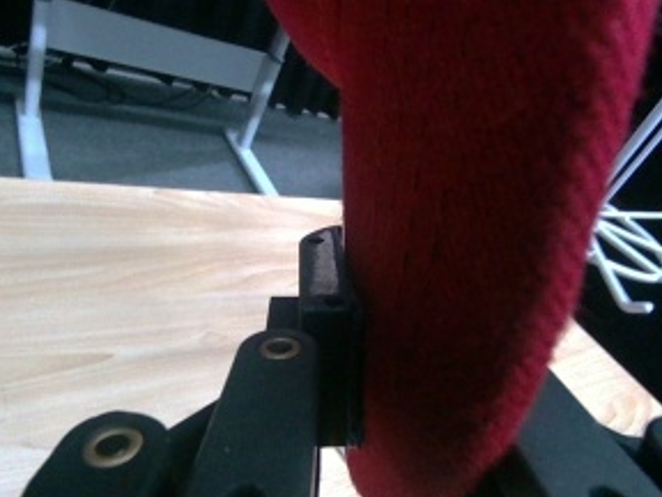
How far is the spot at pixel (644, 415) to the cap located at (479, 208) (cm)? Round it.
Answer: Close to 61 cm.
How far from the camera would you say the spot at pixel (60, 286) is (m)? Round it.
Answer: 0.34 m or so.
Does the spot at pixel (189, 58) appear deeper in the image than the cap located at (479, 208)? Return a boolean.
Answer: true
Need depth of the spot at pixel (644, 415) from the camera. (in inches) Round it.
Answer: It's about 21 in away.
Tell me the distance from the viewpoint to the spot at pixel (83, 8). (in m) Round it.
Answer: 1.40 m, roughly.
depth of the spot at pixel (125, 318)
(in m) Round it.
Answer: Depth: 0.34 m.
